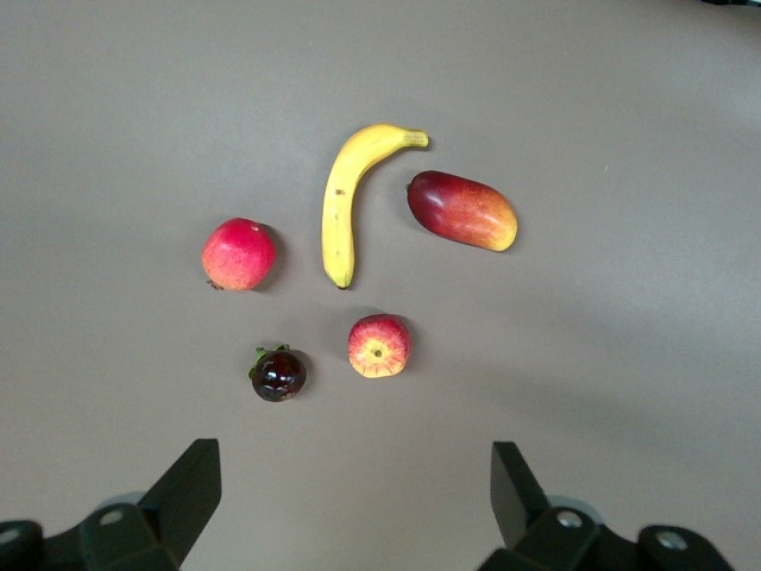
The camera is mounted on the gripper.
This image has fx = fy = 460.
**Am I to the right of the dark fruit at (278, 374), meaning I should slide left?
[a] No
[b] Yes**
b

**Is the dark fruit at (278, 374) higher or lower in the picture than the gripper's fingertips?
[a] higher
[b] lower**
a

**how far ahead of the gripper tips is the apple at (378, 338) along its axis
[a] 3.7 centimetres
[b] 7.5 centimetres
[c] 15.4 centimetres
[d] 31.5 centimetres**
d

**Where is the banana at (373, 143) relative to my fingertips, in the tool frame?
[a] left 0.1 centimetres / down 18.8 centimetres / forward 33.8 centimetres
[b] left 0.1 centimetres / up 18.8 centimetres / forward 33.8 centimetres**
b

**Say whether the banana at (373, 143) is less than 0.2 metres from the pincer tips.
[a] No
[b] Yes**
a

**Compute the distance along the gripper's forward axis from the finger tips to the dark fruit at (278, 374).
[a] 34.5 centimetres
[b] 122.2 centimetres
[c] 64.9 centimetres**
a

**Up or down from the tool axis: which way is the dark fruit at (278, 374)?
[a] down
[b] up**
a

